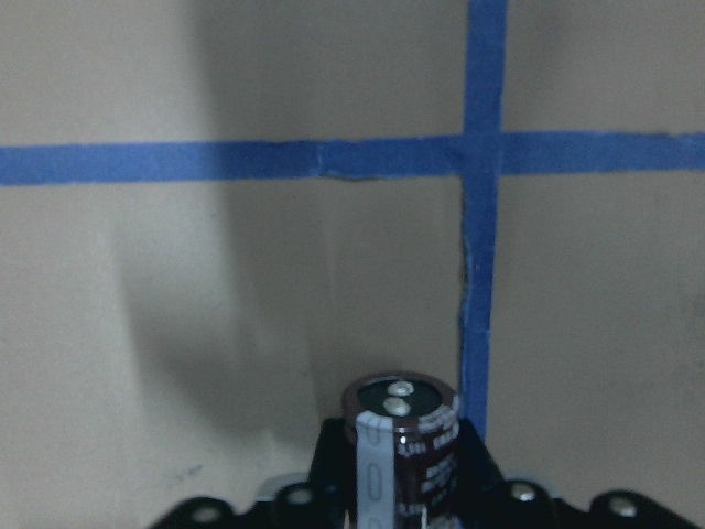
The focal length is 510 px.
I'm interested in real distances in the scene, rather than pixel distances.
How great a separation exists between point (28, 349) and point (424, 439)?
0.376 ft

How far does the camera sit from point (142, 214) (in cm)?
13.9

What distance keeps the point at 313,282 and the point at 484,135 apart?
6.2 centimetres

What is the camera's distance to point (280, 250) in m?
0.143

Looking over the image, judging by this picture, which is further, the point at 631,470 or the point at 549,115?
the point at 631,470

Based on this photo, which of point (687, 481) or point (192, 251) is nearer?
point (192, 251)

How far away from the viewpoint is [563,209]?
0.144 m

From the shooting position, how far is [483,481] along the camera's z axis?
12.0 cm

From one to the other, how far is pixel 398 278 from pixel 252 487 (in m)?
0.081

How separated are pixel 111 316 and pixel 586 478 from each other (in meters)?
0.156

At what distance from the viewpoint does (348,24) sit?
127 millimetres

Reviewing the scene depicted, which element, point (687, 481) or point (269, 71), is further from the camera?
point (687, 481)

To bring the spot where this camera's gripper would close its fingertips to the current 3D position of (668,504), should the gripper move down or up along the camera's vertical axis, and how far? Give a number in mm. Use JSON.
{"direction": "down", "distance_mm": 22}

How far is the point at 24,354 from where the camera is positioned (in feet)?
0.479

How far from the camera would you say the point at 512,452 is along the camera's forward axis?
0.161 metres

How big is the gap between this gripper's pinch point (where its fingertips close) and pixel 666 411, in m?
0.087

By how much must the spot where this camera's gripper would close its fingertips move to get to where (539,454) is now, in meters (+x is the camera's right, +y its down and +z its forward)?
(0.046, 0.002, 0.001)

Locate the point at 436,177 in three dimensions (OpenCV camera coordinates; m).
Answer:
(0.022, -0.024, 0.140)

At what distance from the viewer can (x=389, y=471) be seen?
12.9cm

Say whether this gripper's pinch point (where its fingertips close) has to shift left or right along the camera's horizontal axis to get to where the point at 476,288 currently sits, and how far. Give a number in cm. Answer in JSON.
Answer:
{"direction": "right", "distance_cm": 2.3}

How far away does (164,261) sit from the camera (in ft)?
0.468

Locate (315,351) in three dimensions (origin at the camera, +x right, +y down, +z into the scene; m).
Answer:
(-0.012, 0.026, 0.151)

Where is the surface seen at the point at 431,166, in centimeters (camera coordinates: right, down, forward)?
(2.0, -2.6, 13.9)

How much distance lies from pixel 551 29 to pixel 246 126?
0.270 ft

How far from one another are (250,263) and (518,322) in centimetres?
8.0
